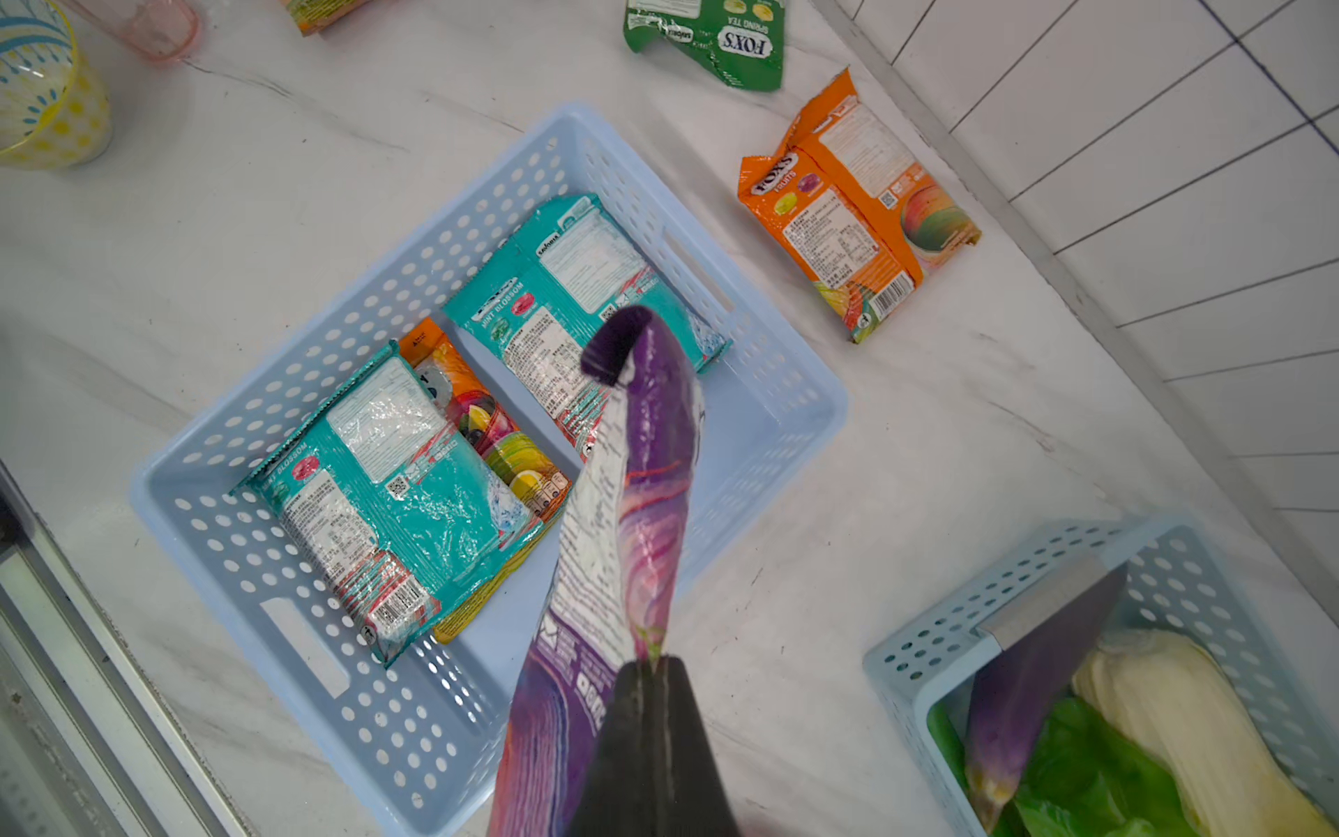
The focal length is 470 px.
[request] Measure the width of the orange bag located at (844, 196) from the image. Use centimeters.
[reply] 15.0
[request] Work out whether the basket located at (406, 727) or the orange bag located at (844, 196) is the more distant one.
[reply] orange bag
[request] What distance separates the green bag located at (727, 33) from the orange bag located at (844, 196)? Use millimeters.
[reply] 158
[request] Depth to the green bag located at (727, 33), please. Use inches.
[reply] 14.9
